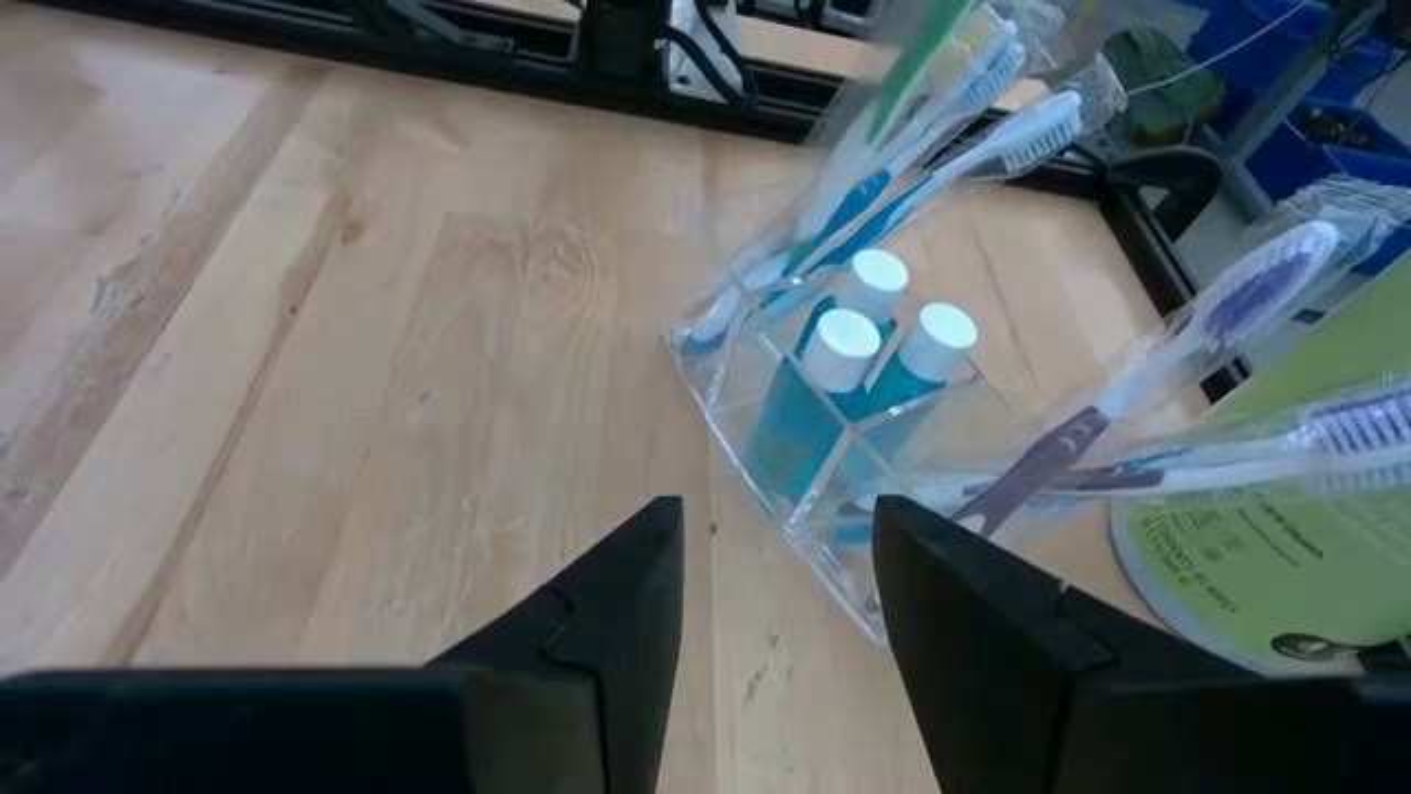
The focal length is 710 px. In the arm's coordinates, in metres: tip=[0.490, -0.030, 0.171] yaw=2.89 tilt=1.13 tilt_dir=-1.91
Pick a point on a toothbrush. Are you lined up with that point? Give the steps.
Toothbrush: pixel (1266, 279)
Where the gripper would land if it went straight down: below the image
Gap right in the image: about 0.108 m
Gap up in the image: about 0.064 m
Image right, in the arm's axes = (cos(yaw), sin(yaw)) = (cos(2.89), sin(2.89)) = (-0.969, 0.249)
Image up, in the arm's axes = (-sin(yaw), cos(yaw)) = (-0.249, -0.969)
Move = gap right * image right + gap up * image up = 0.108 * (-0.969, 0.249) + 0.064 * (-0.249, -0.969) = (-0.121, -0.035) m
Goal = tip + move = (0.490, -0.030) + (-0.121, -0.035) = (0.369, -0.065) m
Distance to move = sqrt((-0.121)^2 + (-0.035)^2) = 0.126 m
Lined up (within 0.02 m)? 0.126 >= 0.02, so no
